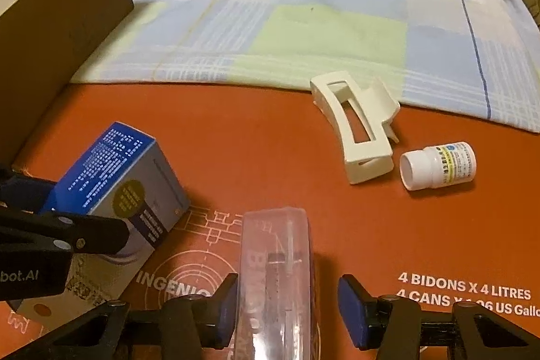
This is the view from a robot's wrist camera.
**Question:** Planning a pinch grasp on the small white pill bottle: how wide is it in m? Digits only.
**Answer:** 0.027

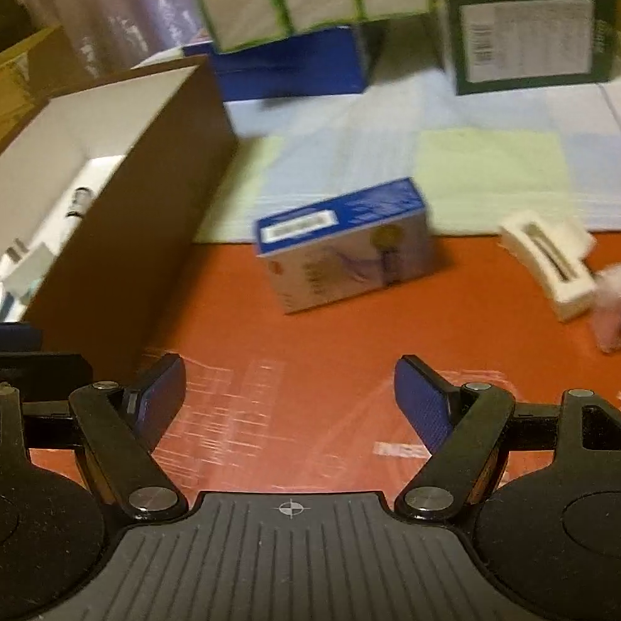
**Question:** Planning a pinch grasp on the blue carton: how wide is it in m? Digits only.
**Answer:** 0.074

